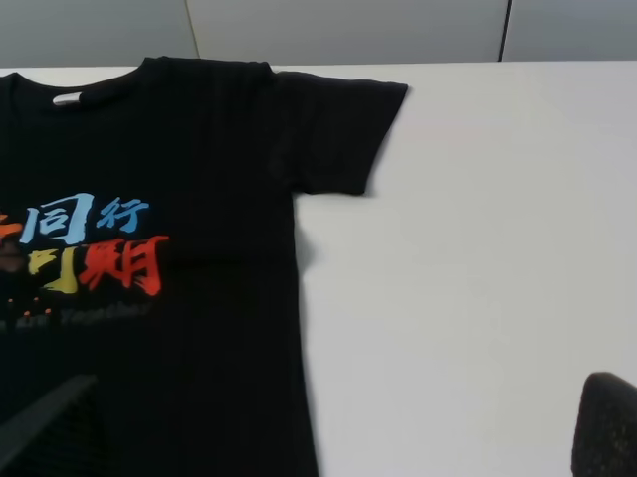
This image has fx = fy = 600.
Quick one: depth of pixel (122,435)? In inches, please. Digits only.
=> 15.4
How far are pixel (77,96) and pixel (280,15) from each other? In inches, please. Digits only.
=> 9.7
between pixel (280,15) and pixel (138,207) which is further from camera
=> pixel (280,15)
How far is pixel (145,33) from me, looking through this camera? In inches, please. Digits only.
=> 28.6
